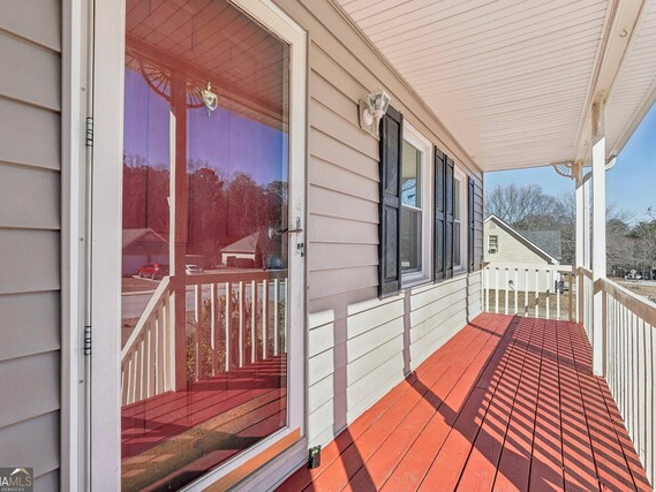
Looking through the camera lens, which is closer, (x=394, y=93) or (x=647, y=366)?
(x=647, y=366)

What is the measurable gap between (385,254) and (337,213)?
29.2 inches

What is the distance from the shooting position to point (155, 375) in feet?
4.08

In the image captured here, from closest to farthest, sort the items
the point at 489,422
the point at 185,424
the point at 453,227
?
the point at 185,424
the point at 489,422
the point at 453,227

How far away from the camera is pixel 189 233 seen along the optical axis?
1347 mm

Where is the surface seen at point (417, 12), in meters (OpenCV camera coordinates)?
(0.54, -1.42, 2.22)

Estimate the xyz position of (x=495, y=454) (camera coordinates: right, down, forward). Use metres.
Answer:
(0.91, 1.14, 1.99)

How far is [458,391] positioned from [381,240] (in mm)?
1350

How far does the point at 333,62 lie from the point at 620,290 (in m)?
2.43

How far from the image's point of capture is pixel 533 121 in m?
4.03

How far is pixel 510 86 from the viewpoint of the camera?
319 cm

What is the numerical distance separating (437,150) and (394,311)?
6.70 ft

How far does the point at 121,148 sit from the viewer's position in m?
1.11

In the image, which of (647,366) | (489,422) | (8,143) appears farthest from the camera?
(489,422)

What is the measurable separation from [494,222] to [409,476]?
14901 millimetres

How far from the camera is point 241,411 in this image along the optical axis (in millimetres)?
1605

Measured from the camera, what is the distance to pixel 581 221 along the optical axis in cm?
492

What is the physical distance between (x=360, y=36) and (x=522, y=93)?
1.79 metres

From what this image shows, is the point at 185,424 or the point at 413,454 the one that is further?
the point at 413,454

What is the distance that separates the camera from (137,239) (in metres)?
1.18

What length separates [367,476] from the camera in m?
1.80

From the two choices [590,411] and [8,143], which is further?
[590,411]

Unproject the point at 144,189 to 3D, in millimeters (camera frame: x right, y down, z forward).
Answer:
(-598, -184, 1194)
